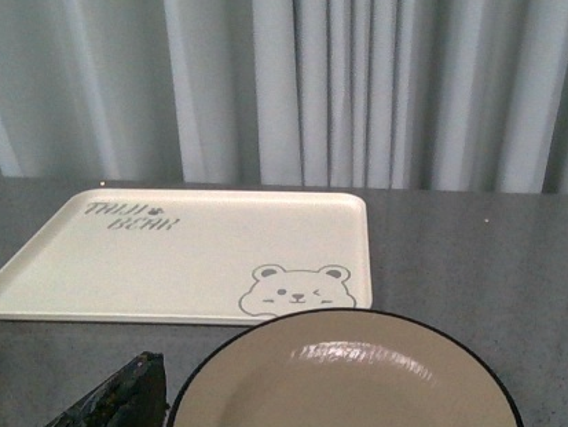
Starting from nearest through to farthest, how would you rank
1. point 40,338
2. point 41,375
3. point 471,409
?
point 471,409, point 41,375, point 40,338

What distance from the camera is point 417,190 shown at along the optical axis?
0.753 meters

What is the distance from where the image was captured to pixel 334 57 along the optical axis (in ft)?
2.195

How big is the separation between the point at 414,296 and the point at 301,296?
0.364 feet

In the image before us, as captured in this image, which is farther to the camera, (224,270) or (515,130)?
(515,130)

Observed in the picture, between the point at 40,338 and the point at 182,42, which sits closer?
the point at 40,338

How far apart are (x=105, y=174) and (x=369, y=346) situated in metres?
0.536

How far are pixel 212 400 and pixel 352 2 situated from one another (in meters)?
0.473

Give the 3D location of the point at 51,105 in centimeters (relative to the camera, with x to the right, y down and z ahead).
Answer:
(-32.0, -14.8, 79.7)

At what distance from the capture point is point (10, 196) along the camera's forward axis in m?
0.785

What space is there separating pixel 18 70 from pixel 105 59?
13.4 centimetres

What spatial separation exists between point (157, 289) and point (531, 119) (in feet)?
1.636

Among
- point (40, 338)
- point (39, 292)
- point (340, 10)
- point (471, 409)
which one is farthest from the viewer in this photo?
point (340, 10)

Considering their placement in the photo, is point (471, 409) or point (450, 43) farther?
point (450, 43)

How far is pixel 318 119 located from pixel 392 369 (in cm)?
39.3

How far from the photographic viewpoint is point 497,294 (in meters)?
0.523

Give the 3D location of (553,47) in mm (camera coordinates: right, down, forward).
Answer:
(318, -196, 631)

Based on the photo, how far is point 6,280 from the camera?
575 mm

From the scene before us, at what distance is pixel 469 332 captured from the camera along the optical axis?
0.472 meters

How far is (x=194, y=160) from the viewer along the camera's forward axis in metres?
0.767

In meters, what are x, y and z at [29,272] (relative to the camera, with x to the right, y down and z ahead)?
(-0.266, 0.062, 0.594)

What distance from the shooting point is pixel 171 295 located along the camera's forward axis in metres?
0.542

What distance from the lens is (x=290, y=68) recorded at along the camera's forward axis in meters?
0.691
